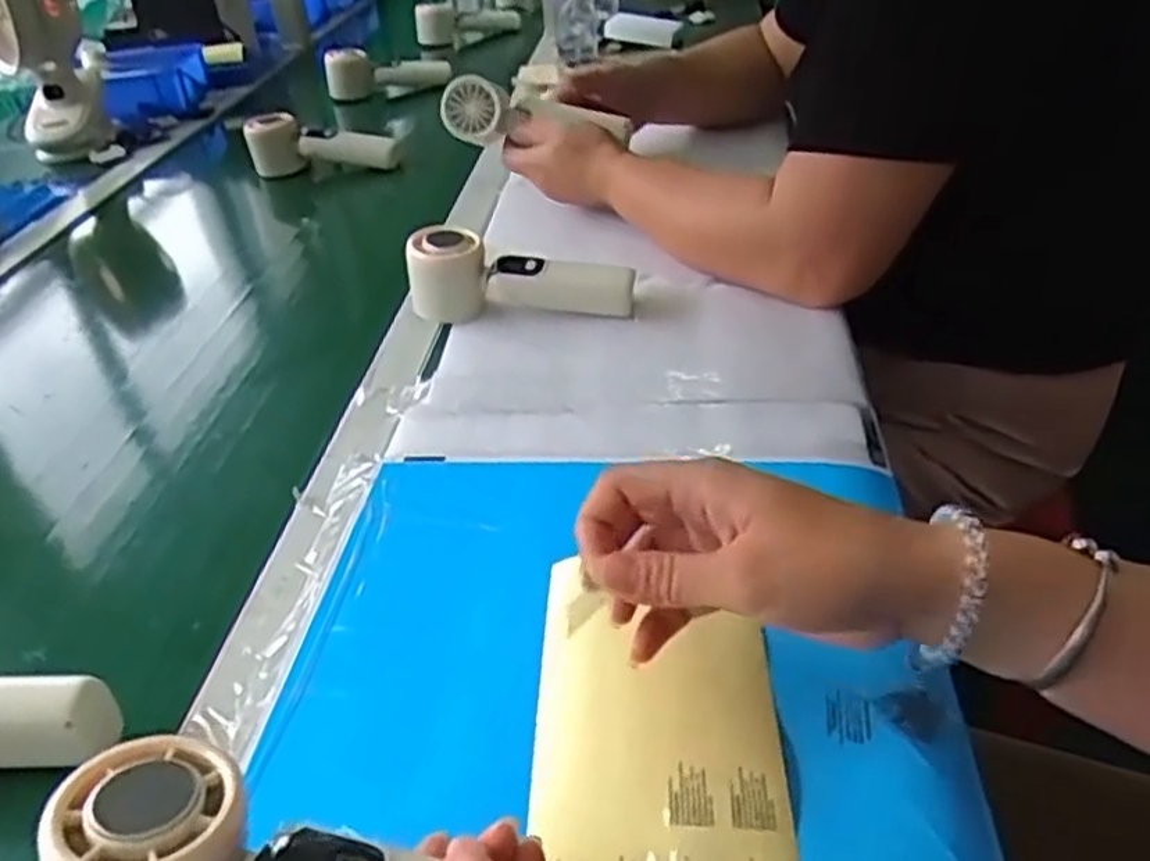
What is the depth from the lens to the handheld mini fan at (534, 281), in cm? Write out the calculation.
Opposite edges: (408, 274), (634, 274)
Real size across the line of sight: about 16.2 cm
Size in the image = 634 - 408 = 226 px
Focal length: about 920 px
Depth = focal length * real size / size in the image = 920 * 16.2 / 226 = 65.9 cm
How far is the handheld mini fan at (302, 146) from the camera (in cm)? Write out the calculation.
Opposite edges: (248, 150), (397, 139)
Real size across the line of sight: about 16.1 cm
Size in the image = sqrt((397 - 248)^2 + (150 - 139)^2) = 149 px
Depth = focal length * real size / size in the image = 920 * 16.1 / 149 = 99.4 cm
